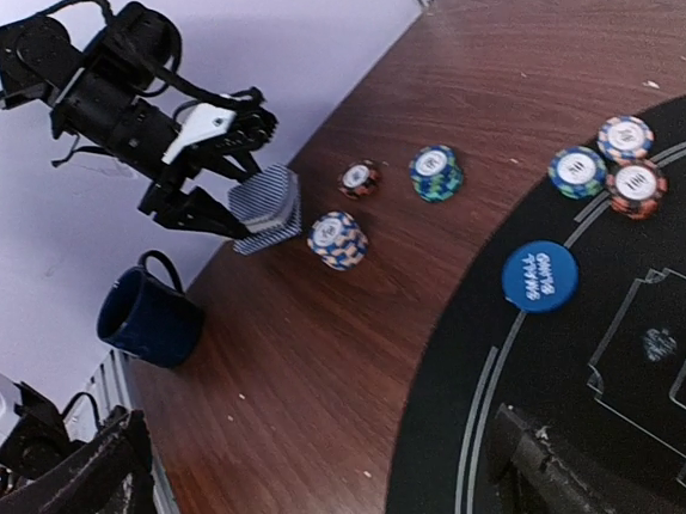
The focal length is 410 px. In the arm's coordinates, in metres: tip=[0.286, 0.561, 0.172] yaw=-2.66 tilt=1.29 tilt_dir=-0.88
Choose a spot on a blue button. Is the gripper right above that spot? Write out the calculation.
Blue button: at (540, 274)
Spot straight below the gripper: (486, 484)
Error right in the image: about 0.066 m
Error up in the image: about 0.110 m
Image right, in the arm's axes = (cos(yaw), sin(yaw)) = (cos(-2.66), sin(-2.66)) = (-0.886, -0.463)
Image up, in the arm's axes = (-sin(yaw), cos(yaw)) = (0.463, -0.886)
Move = error right * image right + error up * image up = 0.066 * (-0.886, -0.463) + 0.110 * (0.463, -0.886) = (-0.008, -0.128) m
New position = tip + move = (0.286, 0.561) + (-0.008, -0.128) = (0.278, 0.433) m
Distance to move = sqrt((-0.008)^2 + (-0.128)^2) = 0.128 m
Lined up (within 0.02 m)? 0.128 >= 0.02, so no
